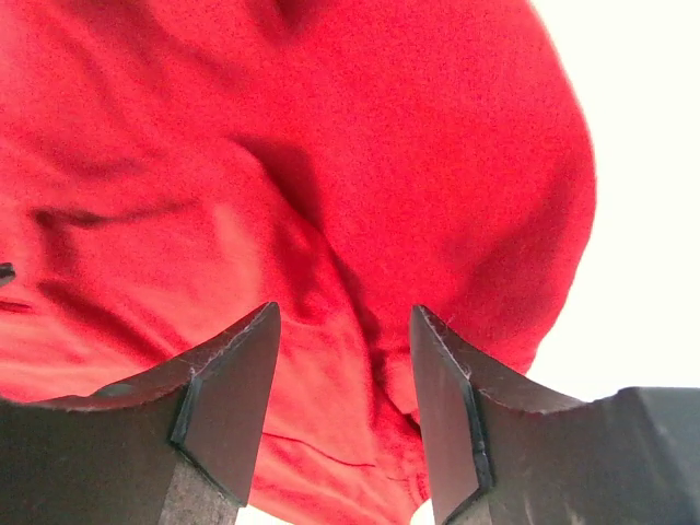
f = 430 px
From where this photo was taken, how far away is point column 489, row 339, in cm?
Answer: 17.2 cm
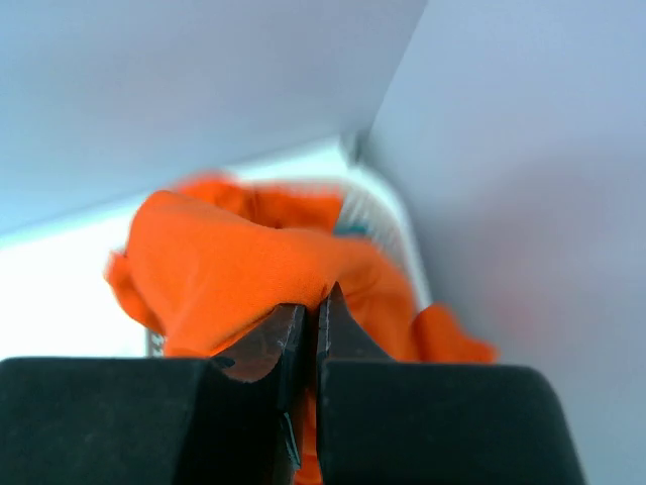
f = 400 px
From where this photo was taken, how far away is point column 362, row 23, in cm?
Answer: 31.2 cm
